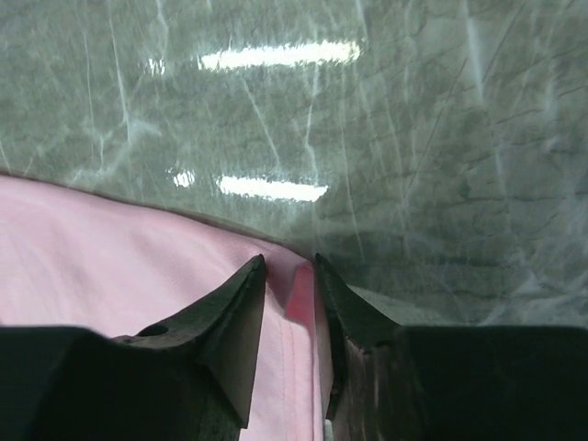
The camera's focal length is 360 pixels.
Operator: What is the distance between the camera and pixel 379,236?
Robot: roughly 13.3 centimetres
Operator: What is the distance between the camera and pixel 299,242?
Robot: roughly 15.1 centimetres
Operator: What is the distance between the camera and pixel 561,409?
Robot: roughly 2.9 centimetres
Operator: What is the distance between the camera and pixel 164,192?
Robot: roughly 17.6 centimetres
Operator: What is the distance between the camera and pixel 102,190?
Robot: roughly 20.0 centimetres
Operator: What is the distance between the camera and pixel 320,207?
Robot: roughly 13.9 centimetres
